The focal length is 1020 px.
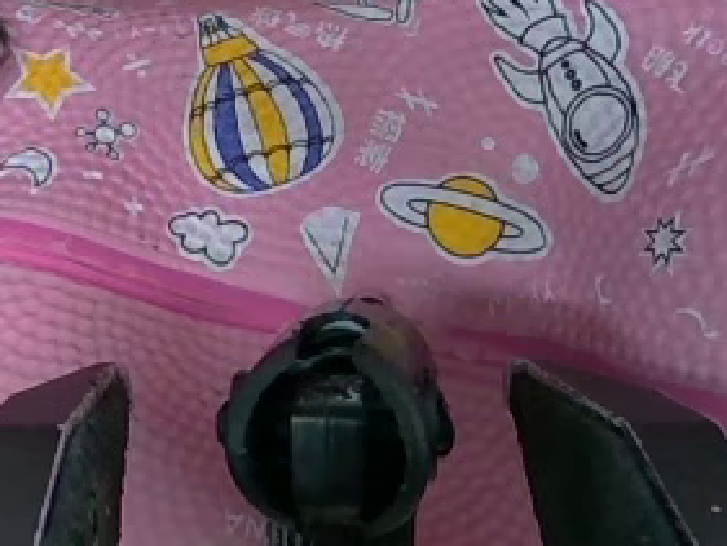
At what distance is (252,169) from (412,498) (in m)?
0.050

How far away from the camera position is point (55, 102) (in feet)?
0.400

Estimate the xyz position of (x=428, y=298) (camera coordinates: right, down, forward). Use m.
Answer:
(0.007, 0.003, 0.114)

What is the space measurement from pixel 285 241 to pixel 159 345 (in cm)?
2.0

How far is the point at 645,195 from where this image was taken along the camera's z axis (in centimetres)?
10.1

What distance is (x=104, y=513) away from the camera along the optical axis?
92 mm

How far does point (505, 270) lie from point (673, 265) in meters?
0.018

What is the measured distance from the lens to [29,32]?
0.120 m

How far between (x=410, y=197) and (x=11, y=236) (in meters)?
0.049

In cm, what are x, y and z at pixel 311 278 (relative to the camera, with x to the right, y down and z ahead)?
(-0.6, 0.1, 11.8)

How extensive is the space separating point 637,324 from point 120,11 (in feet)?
0.213

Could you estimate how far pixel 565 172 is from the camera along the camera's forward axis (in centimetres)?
10.6

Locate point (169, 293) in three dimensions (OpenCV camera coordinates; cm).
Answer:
(-2.3, 0.3, 12.1)

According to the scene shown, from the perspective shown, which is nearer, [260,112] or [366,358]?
[366,358]

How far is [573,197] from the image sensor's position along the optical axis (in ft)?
0.349

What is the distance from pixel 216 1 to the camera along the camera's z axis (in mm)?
111

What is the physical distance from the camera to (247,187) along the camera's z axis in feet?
0.391

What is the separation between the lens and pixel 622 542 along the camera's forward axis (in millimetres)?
77

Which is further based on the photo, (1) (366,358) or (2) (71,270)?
(2) (71,270)
